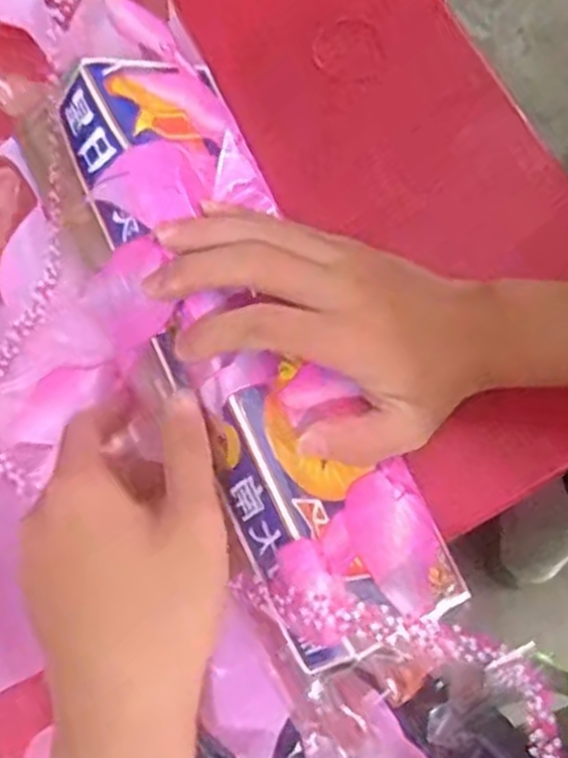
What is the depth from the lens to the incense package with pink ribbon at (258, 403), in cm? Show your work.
Edge pixels: (73, 72), (361, 656)
True size across the view ≈ 31.0 cm
Apparent size = √((361 − 73)² + (656 − 72)²) = 651 px
Focal length ≈ 790 px
Distance = focal length × true size / apparent size = 790 × 31.0 / 651 = 37.6 cm
